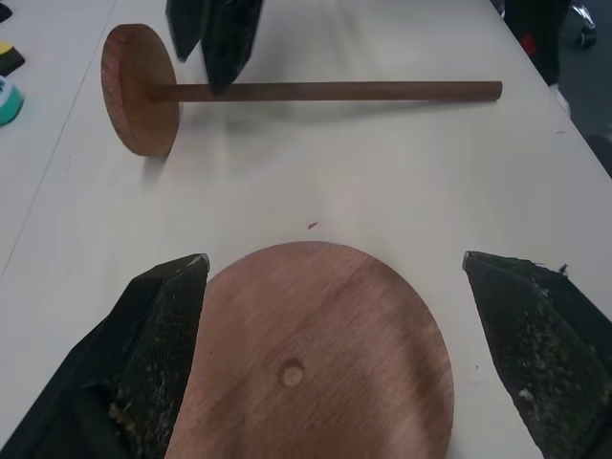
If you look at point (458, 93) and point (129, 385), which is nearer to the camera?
point (129, 385)

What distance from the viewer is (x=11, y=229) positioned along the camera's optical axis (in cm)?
27.4

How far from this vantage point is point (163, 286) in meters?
0.074

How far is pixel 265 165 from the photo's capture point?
0.828ft

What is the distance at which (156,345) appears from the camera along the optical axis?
0.224 ft

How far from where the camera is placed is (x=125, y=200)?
262mm

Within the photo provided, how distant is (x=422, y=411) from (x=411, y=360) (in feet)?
0.066

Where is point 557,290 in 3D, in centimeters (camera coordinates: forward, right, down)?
(7.0, 4.8, 1.1)

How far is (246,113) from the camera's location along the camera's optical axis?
0.284m

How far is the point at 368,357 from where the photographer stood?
16.6cm

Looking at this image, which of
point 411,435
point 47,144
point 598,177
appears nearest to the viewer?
point 411,435

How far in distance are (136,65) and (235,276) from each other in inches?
6.26

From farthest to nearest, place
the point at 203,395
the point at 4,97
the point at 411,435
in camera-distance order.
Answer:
the point at 4,97 → the point at 203,395 → the point at 411,435

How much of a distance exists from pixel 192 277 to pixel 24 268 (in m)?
0.230

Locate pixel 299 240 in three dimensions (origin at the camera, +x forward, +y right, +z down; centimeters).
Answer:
(21.7, -0.4, 0.5)

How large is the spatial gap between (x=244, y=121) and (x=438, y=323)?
0.194 m

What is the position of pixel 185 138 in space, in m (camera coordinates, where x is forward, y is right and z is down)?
(0.283, -0.090, -0.070)

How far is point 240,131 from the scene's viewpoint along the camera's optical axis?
0.901 feet

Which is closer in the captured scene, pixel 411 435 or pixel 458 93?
pixel 411 435

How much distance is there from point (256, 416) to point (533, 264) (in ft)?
0.428

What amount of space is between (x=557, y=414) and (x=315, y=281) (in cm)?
13.1

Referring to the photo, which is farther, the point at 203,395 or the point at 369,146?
the point at 369,146

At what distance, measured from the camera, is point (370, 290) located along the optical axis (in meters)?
0.182
